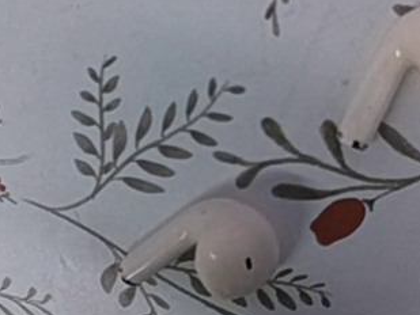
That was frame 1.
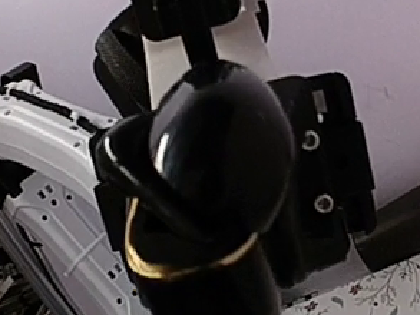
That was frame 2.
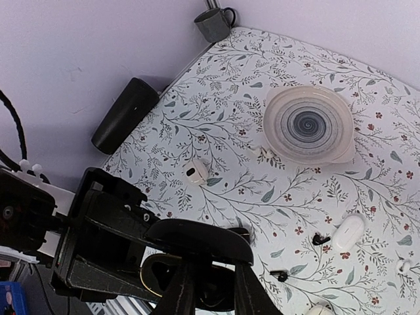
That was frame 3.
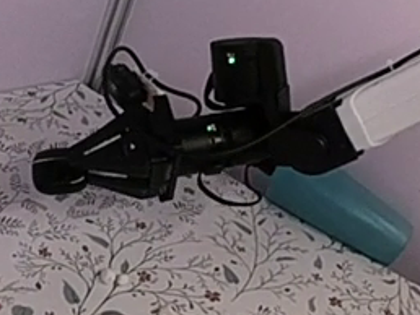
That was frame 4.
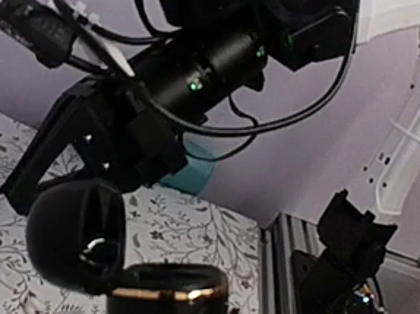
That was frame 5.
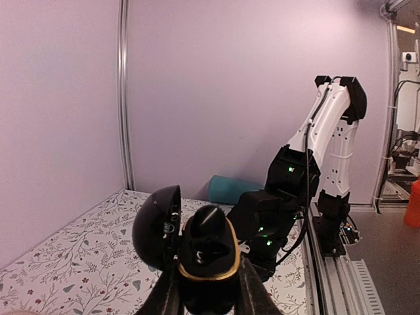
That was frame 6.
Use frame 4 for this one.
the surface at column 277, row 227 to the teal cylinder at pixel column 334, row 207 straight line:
9cm
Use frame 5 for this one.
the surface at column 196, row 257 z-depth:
63cm
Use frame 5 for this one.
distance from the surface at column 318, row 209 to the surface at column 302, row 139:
13cm
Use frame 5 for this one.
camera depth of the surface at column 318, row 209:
83cm
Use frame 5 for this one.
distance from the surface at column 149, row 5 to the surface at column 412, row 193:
53cm
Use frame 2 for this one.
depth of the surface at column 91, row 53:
63cm
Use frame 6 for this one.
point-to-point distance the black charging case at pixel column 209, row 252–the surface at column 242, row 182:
73cm
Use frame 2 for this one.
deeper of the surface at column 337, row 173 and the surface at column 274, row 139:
The surface at column 337, row 173
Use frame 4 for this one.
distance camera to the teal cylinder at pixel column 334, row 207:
77cm
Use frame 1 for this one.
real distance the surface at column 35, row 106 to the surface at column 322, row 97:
6cm
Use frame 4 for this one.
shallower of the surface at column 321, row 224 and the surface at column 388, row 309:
The surface at column 388, row 309
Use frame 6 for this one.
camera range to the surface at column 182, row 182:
89cm
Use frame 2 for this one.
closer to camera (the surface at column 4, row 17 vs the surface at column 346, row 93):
The surface at column 346, row 93
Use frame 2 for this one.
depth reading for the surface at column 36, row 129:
38cm
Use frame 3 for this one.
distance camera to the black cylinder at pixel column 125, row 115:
54cm
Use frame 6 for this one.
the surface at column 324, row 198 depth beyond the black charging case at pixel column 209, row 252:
44cm
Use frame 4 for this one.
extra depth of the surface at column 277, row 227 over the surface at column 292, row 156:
25cm
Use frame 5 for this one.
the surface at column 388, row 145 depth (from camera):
54cm
